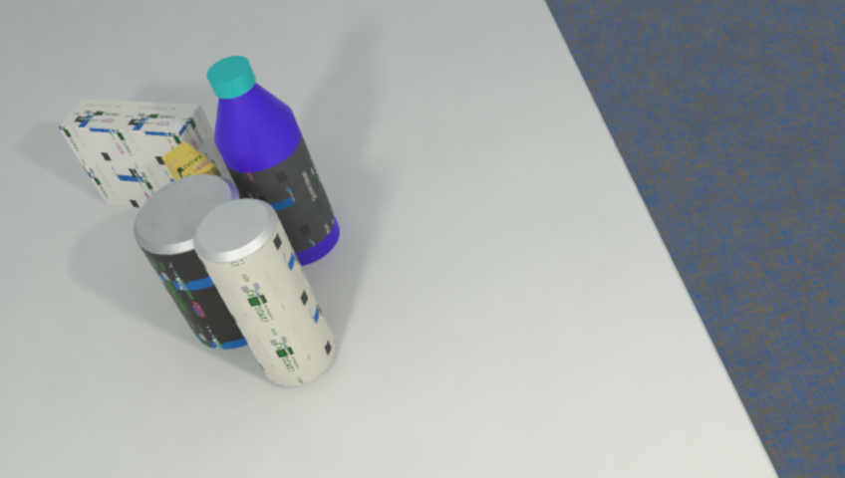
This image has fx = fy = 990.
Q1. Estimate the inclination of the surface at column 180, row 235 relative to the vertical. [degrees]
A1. Approx. 90 degrees

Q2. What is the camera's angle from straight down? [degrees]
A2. Approx. 46 degrees

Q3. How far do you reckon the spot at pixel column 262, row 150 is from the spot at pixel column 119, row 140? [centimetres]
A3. Approx. 17 cm

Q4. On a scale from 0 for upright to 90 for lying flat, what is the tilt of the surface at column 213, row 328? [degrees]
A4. Approx. 0 degrees

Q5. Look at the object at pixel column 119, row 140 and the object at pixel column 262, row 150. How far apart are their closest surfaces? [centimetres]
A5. Approx. 6 cm

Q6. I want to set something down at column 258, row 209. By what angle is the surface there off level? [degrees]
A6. Approx. 1 degree

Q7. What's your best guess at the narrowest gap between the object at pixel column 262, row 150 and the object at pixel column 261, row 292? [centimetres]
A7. Approx. 6 cm

